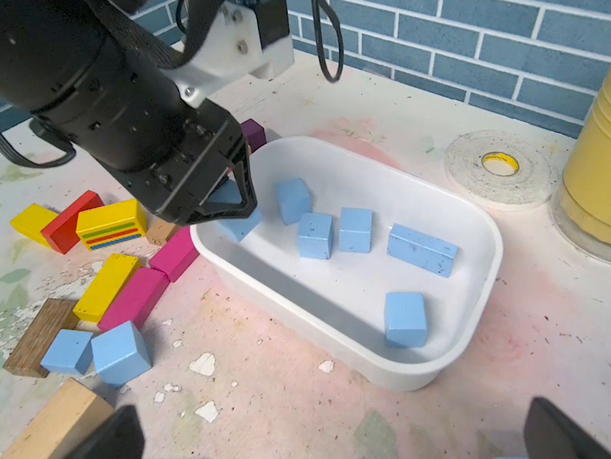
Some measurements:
Prompt: remaining gripper advance to the tape roll at 484,151?
Response: 39.5 cm

Prompt: Please report the left/right offset of the blue cube at 404,311 from the gripper.
Response: 6.2 cm to the right

Prompt: The blue block at 411,246, left or right of the fingertips, and how much?
Response: 7.9 cm to the right

